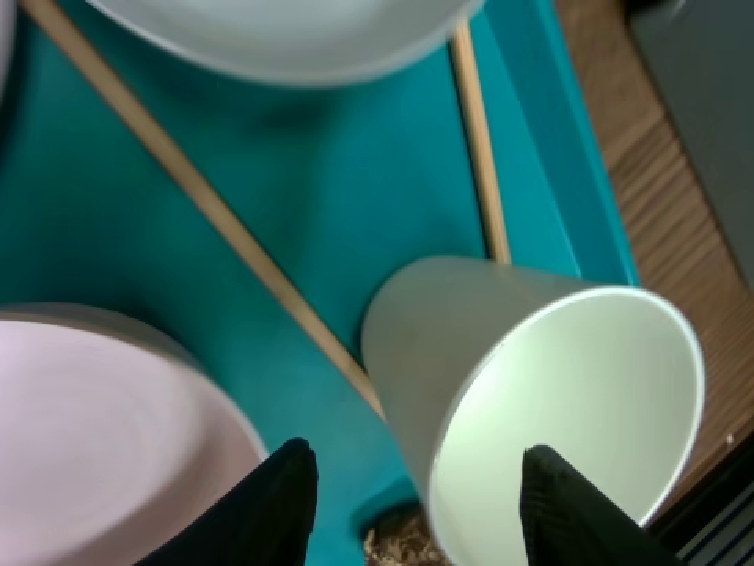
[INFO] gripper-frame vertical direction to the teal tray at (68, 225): up
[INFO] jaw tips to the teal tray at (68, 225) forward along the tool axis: 5.9 centimeters
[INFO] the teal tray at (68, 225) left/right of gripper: left
